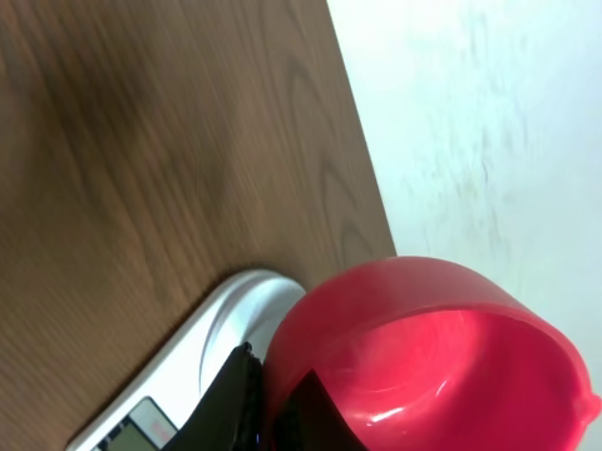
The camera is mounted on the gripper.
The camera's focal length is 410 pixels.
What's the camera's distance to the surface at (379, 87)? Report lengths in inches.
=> 19.3 in
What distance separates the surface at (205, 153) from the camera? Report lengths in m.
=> 0.322 m
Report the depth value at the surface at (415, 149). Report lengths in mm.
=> 518 mm
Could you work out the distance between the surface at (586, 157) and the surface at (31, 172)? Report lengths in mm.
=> 494 mm
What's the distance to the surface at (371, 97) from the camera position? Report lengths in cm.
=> 50.3 cm
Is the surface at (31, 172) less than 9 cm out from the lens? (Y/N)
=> N
